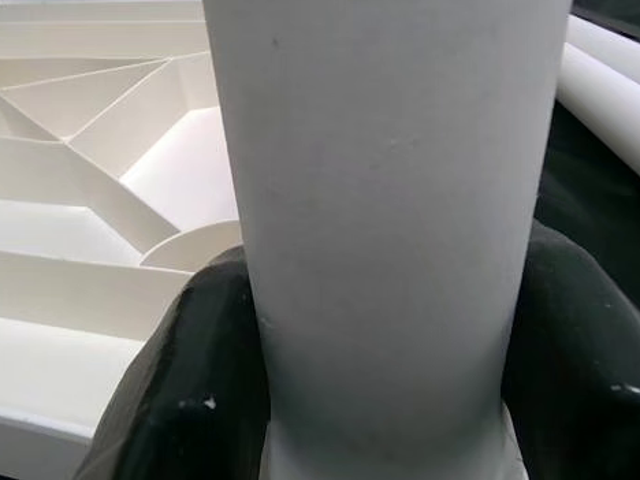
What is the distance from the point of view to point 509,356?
7.1 cm

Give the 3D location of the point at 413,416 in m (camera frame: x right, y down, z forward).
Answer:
(0.011, 0.021, 0.068)

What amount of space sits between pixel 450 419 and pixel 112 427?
40mm

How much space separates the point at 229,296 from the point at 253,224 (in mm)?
11

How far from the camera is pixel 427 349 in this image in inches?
2.46

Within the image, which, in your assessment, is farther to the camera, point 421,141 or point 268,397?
point 268,397

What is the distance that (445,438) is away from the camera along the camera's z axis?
0.233 ft

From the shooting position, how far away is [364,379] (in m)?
0.065

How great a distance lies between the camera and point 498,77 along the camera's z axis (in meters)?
0.051

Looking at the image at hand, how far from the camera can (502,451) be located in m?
0.079

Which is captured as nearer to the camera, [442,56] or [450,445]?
[442,56]

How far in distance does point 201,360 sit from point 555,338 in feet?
0.127

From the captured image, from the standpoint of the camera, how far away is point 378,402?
0.067m

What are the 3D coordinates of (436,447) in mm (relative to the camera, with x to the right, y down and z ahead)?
(15, 26, 72)

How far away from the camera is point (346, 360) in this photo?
65 mm

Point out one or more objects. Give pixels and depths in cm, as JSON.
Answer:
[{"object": "tube", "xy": [394, 95], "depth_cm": 5.1}]
